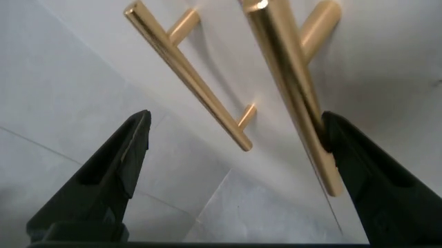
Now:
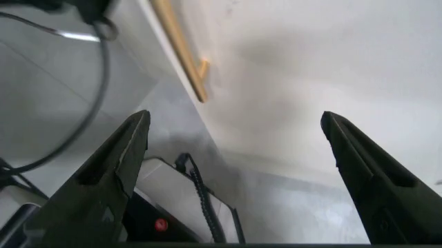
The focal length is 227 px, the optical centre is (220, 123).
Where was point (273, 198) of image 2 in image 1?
out of view
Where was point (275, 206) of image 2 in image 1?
out of view
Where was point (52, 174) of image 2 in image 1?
out of view
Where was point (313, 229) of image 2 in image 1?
out of view
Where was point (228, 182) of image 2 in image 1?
out of view
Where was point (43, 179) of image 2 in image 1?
out of view
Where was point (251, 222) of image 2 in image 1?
out of view
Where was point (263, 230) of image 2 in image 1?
out of view
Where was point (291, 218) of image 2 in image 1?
out of view
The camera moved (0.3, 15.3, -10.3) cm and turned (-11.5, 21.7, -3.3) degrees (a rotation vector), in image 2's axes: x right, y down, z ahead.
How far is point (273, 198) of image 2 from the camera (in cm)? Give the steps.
In image 1: out of view, so can't triangulate
Estimated depth ≈ 73.9 cm
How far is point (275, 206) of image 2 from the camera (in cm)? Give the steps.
In image 1: out of view, so can't triangulate
Estimated depth ≈ 73.0 cm
